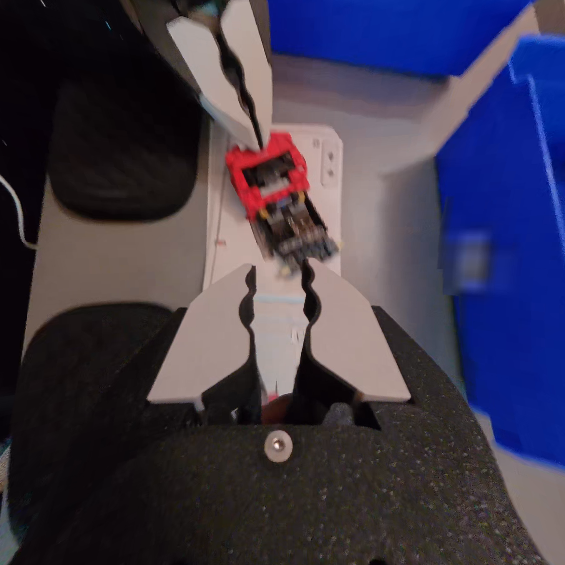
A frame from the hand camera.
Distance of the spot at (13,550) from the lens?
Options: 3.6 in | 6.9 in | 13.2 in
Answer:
6.9 in
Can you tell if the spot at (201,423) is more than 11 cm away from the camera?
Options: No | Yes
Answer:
No
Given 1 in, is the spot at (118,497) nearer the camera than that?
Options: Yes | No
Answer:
No
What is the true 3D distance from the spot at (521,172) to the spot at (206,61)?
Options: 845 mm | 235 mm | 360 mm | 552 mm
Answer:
235 mm
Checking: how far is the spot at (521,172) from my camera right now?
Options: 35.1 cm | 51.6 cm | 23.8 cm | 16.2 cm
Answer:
16.2 cm
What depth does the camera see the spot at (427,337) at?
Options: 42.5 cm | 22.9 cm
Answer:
22.9 cm
